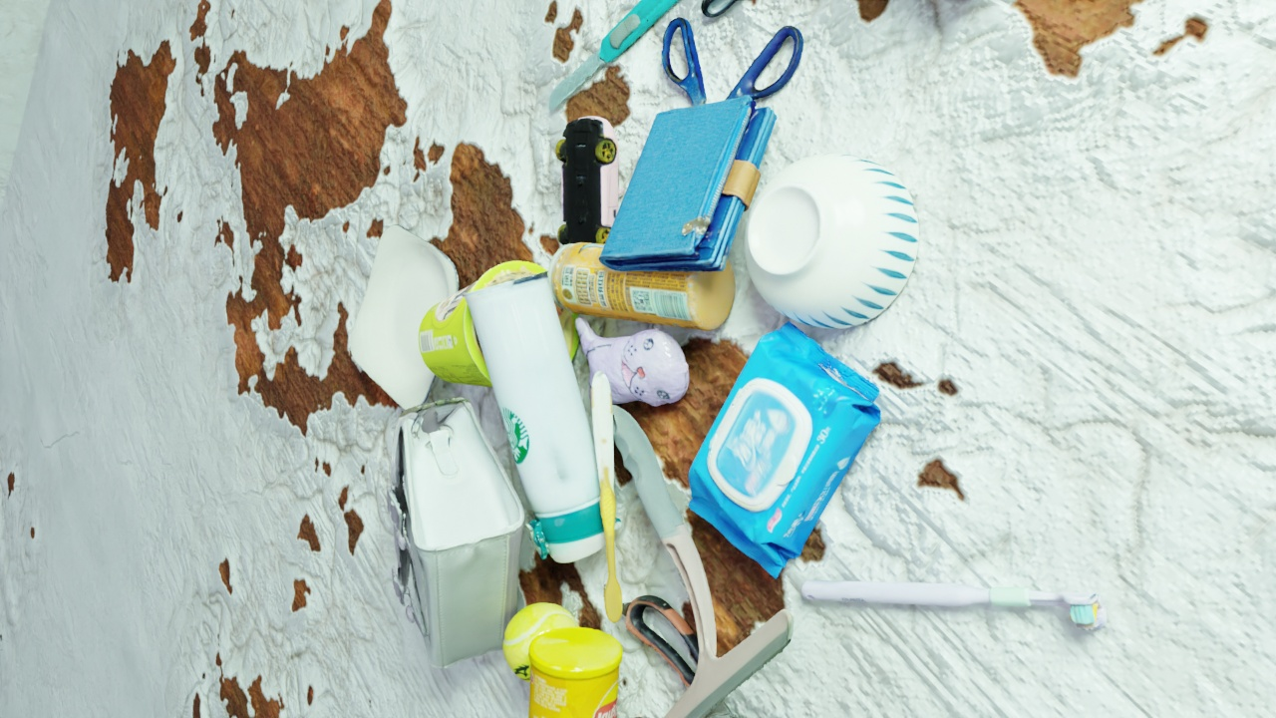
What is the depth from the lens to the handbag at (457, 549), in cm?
77.7
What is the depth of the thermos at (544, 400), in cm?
71.9
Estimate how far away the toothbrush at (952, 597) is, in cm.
55.2
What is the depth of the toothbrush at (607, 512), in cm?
70.3
